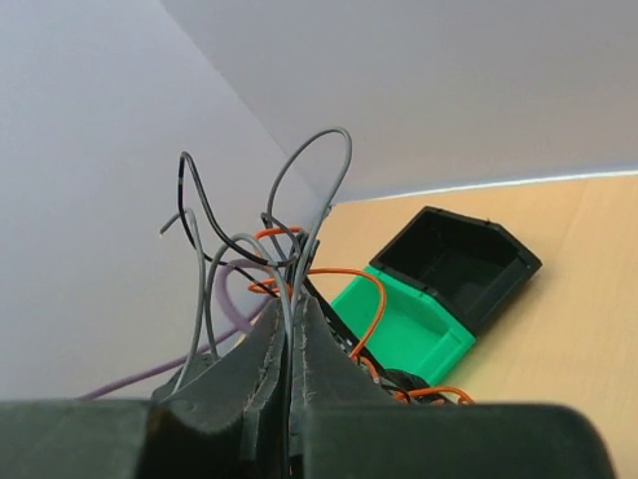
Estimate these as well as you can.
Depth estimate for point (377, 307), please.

697 mm or so.

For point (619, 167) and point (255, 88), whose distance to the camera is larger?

Point (255, 88) is the farther one.

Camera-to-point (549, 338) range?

543 mm or so.

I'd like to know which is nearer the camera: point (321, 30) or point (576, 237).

Point (576, 237), by the look of it.

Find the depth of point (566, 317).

548 mm.

